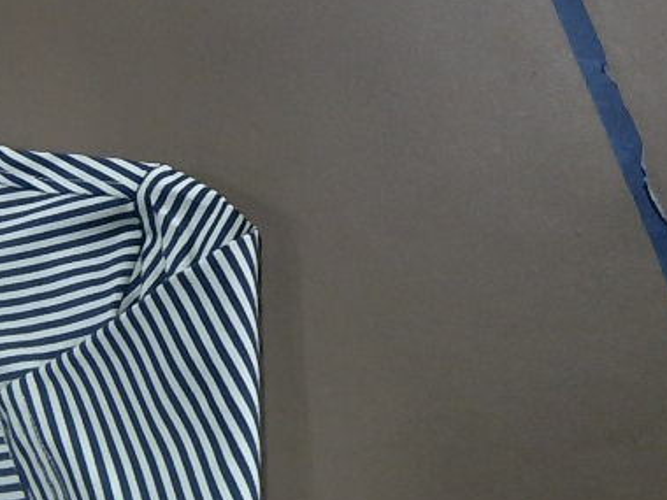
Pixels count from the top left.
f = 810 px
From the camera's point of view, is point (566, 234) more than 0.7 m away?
No.
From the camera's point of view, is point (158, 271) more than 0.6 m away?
No.
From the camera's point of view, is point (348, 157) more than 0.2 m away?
Yes.
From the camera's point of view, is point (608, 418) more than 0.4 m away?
No.
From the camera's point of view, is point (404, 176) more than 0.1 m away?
Yes.
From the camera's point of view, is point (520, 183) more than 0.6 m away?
No.
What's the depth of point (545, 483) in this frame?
Approximately 0.271 m.
